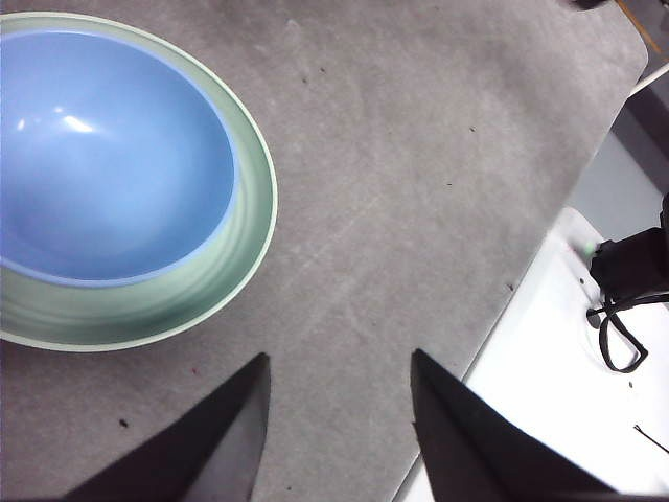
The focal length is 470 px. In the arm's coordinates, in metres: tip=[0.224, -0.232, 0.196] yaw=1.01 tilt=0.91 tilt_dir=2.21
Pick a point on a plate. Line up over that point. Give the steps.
Plate: at (254, 234)
Spot straight below the gripper: (211, 434)
Gap right in the image ≈ 0.005 m
Gap up in the image ≈ 0.108 m
Image right, in the arm's axes = (cos(yaw), sin(yaw)) = (cos(1.01), sin(1.01)) = (0.532, 0.847)
Image up, in the arm's axes = (-sin(yaw), cos(yaw)) = (-0.847, 0.532)
Move = gap right × image right + gap up × image up = 0.005 × (0.532, 0.847) + 0.108 × (-0.847, 0.532) = (-0.089, 0.062) m
New position = tip + move = (0.224, -0.232) + (-0.089, 0.062) = (0.135, -0.170) m
Distance to move = √((-0.089)² + 0.062²) = 0.108 m
Lined up before the move (within 0.02 m)? 0.108 ≥ 0.02, so no
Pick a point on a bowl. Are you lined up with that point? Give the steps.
Bowl: at (105, 157)
Spot straight below the gripper: (211, 434)
Gap right in the image ≈ -0.083 m
Gap up in the image ≈ 0.144 m
Image right, in the arm's axes = (cos(yaw), sin(yaw)) = (cos(1.01), sin(1.01)) = (0.532, 0.847)
Image up, in the arm's axes = (-sin(yaw), cos(yaw)) = (-0.847, 0.532)
Move = gap right × image right + gap up × image up = -0.083 × (0.532, 0.847) + 0.144 × (-0.847, 0.532) = (-0.166, 0.006) m
New position = tip + move = (0.224, -0.232) + (-0.166, 0.006) = (0.058, -0.226) m
Distance to move = √((-0.166)² + 0.006²) = 0.166 m
Lined up (within 0.02 m)? 0.166 ≥ 0.02, so no
